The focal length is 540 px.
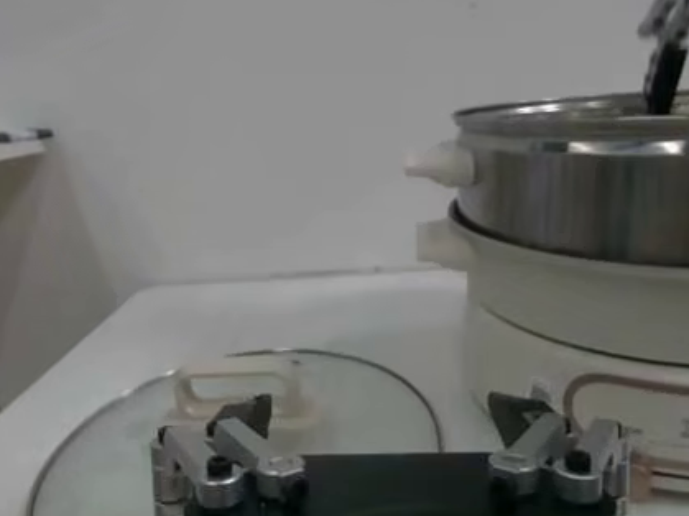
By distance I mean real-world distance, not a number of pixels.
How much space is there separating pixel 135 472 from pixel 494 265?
0.287 meters

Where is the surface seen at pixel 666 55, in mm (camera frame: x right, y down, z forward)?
(175, -110, 291)

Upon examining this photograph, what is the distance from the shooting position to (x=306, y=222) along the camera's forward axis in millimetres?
737

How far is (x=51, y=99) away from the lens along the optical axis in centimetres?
71.3

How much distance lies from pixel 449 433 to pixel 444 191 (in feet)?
1.265

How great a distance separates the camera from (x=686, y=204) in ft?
0.848

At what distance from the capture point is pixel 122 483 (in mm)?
366

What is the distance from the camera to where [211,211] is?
741 mm

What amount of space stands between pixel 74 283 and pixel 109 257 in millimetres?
71

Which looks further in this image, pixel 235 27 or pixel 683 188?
pixel 235 27

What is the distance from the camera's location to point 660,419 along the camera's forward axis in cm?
29.4

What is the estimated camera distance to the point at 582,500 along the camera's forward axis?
0.485 ft

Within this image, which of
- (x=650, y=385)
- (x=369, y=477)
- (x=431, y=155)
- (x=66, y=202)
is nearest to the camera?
(x=369, y=477)

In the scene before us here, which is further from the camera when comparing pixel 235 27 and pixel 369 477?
pixel 235 27

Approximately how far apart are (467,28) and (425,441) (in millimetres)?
492

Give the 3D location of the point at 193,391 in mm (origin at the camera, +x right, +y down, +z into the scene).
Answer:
(-111, 98, 394)

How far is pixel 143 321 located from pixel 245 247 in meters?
0.174

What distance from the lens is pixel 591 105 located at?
0.493 meters

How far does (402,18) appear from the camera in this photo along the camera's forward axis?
651mm

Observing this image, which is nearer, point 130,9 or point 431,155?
point 431,155

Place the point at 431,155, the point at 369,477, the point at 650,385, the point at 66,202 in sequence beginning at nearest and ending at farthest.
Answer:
the point at 369,477, the point at 650,385, the point at 431,155, the point at 66,202

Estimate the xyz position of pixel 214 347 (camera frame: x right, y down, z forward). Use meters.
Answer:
(-0.135, 0.094, 0.562)

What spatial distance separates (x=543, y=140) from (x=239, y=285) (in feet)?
1.704
